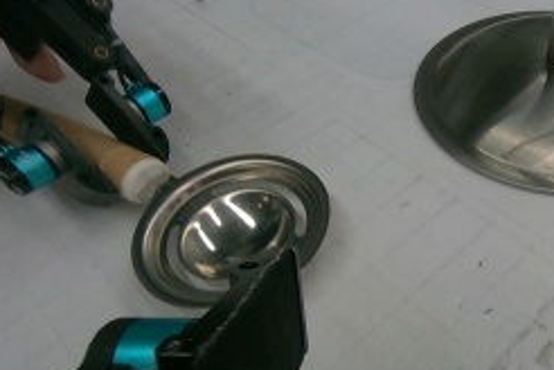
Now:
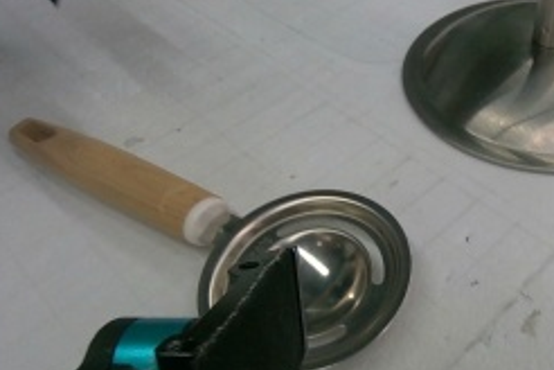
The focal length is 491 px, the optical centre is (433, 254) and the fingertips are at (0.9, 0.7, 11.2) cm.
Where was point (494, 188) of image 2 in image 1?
[507, 210]
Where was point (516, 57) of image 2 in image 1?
[529, 74]
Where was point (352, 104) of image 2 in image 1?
[362, 121]
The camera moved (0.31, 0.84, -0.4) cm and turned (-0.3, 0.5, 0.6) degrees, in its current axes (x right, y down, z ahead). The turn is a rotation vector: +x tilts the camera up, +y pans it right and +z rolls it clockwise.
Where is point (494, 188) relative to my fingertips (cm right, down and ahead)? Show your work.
Same point in image 1: (507, 210)
Lens distortion: small
Corrected for the turn = (507, 210) rotated by (0.3, -0.5, -0.6) degrees = (502, 207)
Disparity in y = 207 - 188 = 19 px
Pixels from centre = 207 - 254 = -47 px
Depth = (focal length * move down - pixels from centre * move ahead) / disparity = (491 * 0.84 - (-47) * (-0.4)) / 19 = (412.44 - 18.8) / 19 = 393.64 / 19 = 20.7 cm
Right of the camera = (x - centre x) * depth / focal length = (494 - 433) * 20.7 / 491 = 2.6 cm
Down from the camera = (y - centre y) * depth / focal length = (188 - 254) * 20.7 / 491 = -2.8 cm
Offset = (right, down, depth) - fingertips = (2.6, -2.8, 20.7) - (0.9, 0.7, 11.2) = (1.7, -3.5, 9.5) cm
Between the fingers? no
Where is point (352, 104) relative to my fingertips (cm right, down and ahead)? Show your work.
Same point in image 1: (362, 121)
Lens distortion: small
Corrected for the turn = (362, 121) rotated by (0.3, -0.5, -0.6) degrees = (356, 119)
Disparity in y = 119 - 104 = 15 px
Pixels from centre = 119 - 254 = -135 px
Depth = (focal length * move down - pixels from centre * move ahead) / disparity = (491 * 0.84 - (-135) * (-0.4)) / 15 = (412.44 - 54) / 15 = 358.44 / 15 = 23.9 cm
Right of the camera = (x - centre x) * depth / focal length = (352 - 433) * 23.9 / 491 = -3.9 cm
Down from the camera = (y - centre y) * depth / focal length = (104 - 254) * 23.9 / 491 = -7.3 cm
Offset = (right, down, depth) - fingertips = (-3.9, -7.3, 23.9) - (0.9, 0.7, 11.2) = (-4.8, -8.0, 12.7) cm
Between the fingers? no
